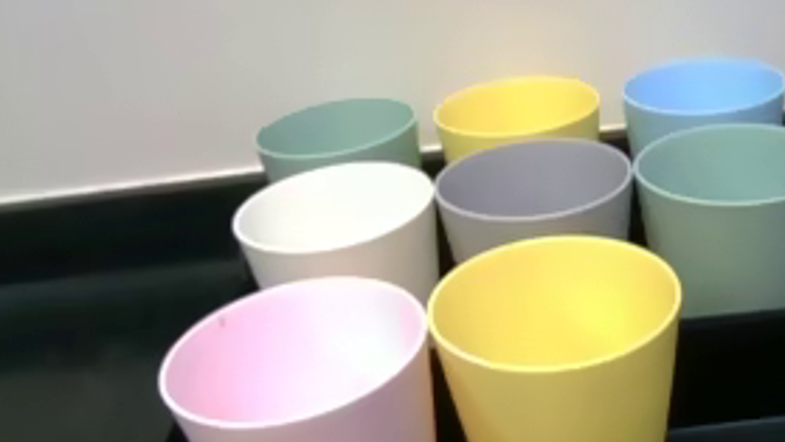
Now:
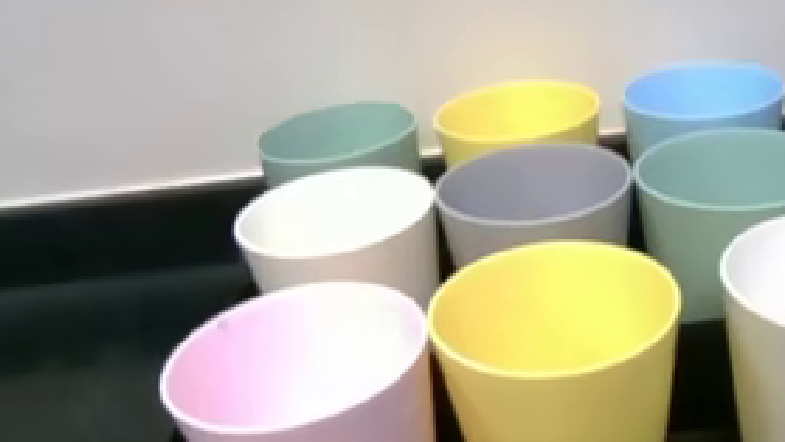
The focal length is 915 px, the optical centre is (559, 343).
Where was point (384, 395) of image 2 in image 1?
[383, 390]
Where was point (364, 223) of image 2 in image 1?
[363, 219]
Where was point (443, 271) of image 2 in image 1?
[442, 266]
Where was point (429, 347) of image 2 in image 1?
[428, 342]
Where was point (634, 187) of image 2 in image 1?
[635, 182]
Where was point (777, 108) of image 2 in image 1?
[778, 104]
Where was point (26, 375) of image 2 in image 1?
[24, 371]
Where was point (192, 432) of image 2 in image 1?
[191, 427]
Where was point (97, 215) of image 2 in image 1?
[95, 211]
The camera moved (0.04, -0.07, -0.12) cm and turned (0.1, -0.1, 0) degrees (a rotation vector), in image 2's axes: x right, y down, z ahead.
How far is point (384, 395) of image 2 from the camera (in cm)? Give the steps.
In image 1: (383, 390)
Lens distortion: small
Corrected for the turn = (383, 390) rotated by (-0.1, 0.1, 0) degrees = (385, 392)
Shift in y = 392 - 395 = -3 px, too small to triangulate
Depth by eye ≈ 23.8 cm
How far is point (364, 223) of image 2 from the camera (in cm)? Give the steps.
In image 1: (363, 219)
Lens distortion: small
Corrected for the turn = (363, 219) rotated by (-0.1, 0.1, 0) degrees = (365, 221)
Shift in y = 221 - 223 = -2 px, too small to triangulate
Depth by eye ≈ 34.5 cm
